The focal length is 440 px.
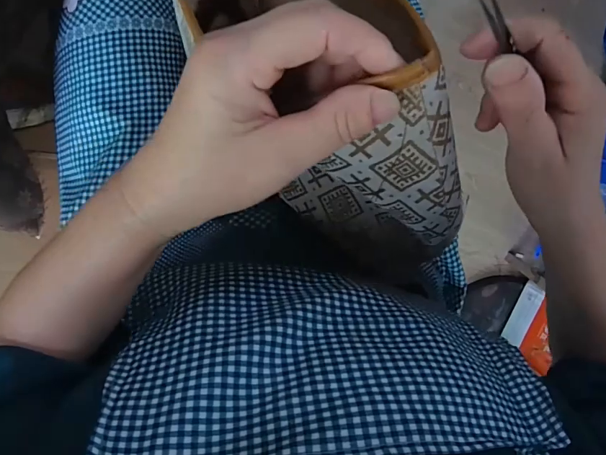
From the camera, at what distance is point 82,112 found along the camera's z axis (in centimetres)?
37.9

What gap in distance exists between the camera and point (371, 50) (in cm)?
16.7

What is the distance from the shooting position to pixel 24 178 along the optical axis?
39.8cm

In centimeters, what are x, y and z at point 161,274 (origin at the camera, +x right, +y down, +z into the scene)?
(-10.7, 3.8, 32.6)

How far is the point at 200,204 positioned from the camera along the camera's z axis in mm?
190

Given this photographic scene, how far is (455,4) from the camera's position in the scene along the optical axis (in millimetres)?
968

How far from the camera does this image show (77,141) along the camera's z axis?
392mm

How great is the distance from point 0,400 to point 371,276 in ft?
0.98

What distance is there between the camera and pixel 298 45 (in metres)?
0.15

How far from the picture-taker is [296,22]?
15.0 cm

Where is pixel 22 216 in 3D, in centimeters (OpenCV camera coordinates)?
(-30.5, -0.2, 41.4)

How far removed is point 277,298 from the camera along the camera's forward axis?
0.28m

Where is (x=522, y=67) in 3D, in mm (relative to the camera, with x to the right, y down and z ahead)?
(96, -66, 165)
